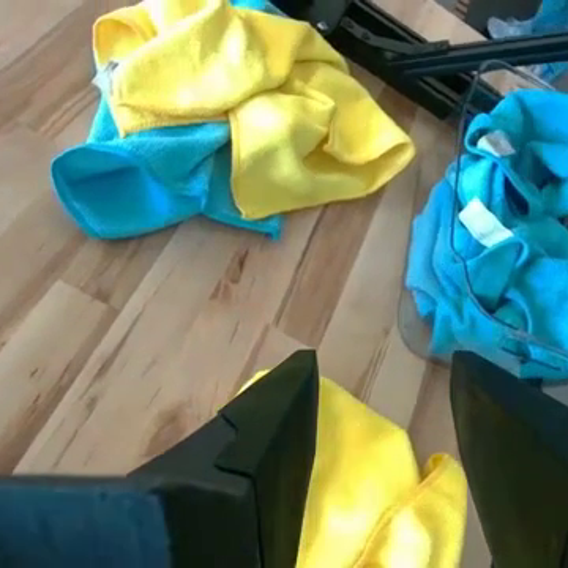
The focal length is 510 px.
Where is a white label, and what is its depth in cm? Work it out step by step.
Position in the image: (478, 220)
Edges: (465, 207), (500, 242)
Size in pixels = sqrt((500 - 465)^2 + (242 - 207)^2) = 49 px
Physical size: about 3.7 cm
Depth = focal length * physical size / size in pixels = 510 * 3.7 / 49 = 38.5 cm
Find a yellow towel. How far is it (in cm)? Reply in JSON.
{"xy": [220, 62], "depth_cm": 39.4}
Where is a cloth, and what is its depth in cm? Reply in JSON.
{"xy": [500, 281], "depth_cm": 36.9}
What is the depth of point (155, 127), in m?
0.367
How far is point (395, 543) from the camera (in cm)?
28.7
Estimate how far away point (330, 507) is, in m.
0.301
